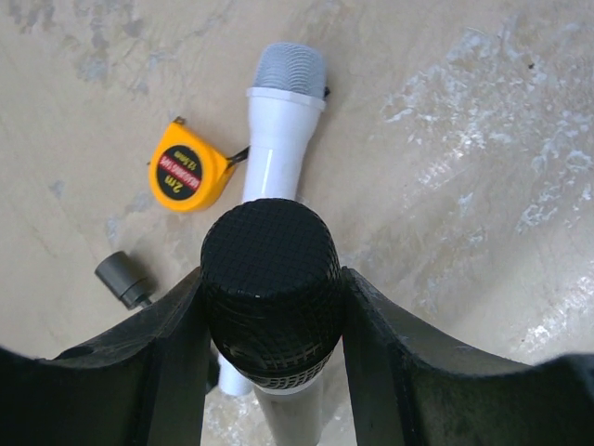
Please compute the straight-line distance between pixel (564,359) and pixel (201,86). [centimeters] 30.5 cm
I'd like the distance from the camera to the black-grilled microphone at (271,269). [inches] 4.6 in
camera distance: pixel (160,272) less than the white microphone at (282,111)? no
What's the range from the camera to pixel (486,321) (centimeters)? 24.8 cm
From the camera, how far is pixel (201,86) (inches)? 11.8 in
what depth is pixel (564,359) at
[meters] 0.035 m
